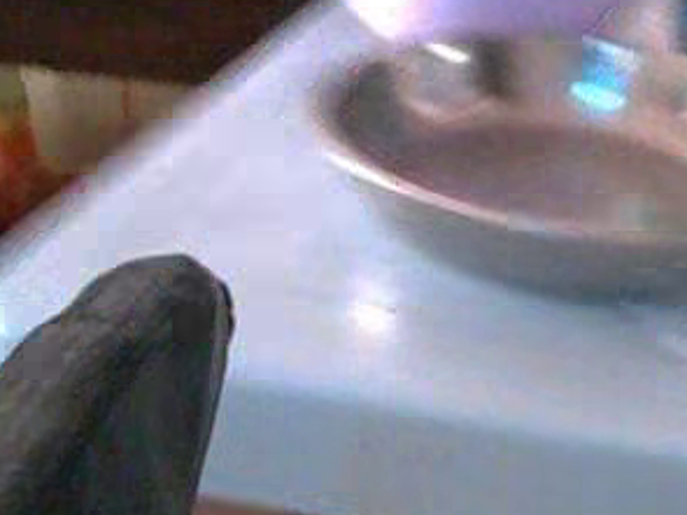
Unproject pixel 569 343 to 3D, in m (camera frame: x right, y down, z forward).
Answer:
(0.055, 0.021, 0.224)

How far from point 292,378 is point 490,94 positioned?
15.8 centimetres

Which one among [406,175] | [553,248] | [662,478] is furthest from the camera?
[406,175]

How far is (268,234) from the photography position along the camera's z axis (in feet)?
0.895

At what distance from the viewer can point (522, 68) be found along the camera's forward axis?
0.334m

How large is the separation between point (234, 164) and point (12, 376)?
0.802 ft

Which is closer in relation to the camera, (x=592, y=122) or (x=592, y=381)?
(x=592, y=381)

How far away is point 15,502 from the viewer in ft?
0.206

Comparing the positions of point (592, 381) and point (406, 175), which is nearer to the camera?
point (592, 381)

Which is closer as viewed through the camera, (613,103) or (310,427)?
(310,427)

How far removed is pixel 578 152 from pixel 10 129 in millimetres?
1112

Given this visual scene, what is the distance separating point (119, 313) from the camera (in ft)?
0.271

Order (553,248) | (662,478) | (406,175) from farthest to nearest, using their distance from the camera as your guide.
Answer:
(406,175) → (553,248) → (662,478)

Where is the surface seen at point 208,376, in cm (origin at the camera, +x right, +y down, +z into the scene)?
(-1.3, 1.2, 9.6)

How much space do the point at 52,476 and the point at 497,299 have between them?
0.186 metres

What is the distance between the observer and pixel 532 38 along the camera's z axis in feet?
1.094

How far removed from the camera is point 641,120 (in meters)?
0.329

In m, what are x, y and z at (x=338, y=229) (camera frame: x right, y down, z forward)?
(-0.001, -0.008, 0.276)

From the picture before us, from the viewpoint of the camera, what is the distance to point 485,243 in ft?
0.784

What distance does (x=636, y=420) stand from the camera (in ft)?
0.647

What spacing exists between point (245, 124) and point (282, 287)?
0.115 metres

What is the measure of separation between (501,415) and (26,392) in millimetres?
145

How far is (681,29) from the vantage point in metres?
0.408
